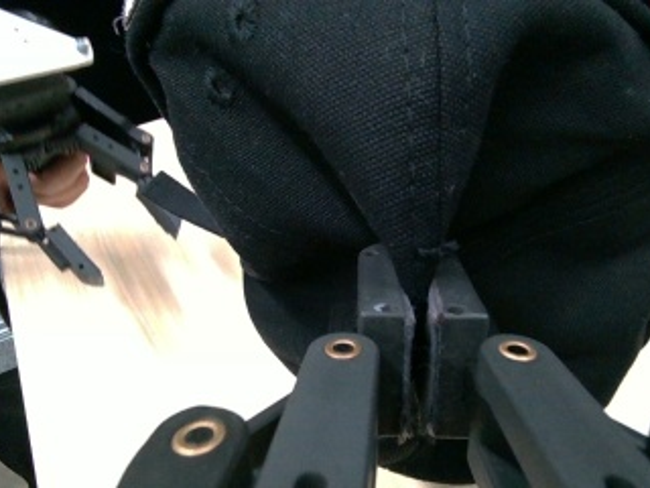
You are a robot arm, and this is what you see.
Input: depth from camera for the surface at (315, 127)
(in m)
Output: 0.087
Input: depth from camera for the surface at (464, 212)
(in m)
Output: 0.102
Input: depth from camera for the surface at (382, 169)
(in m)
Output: 0.082
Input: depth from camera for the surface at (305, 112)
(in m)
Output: 0.087
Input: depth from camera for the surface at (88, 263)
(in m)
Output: 0.268
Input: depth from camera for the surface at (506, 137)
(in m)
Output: 0.091
